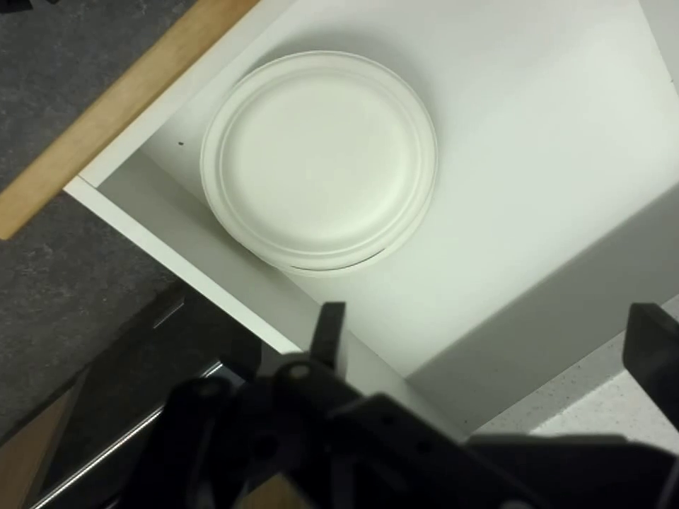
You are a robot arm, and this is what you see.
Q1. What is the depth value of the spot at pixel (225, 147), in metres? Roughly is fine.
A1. About 0.38 m

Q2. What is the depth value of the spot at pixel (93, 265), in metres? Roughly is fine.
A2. About 1.24 m

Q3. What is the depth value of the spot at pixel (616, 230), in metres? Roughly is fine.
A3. About 0.47 m

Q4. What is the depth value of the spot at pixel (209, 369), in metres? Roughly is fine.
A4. About 0.69 m

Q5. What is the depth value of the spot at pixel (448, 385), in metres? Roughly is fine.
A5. About 0.54 m

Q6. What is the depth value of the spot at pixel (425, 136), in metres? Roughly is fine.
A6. About 0.38 m

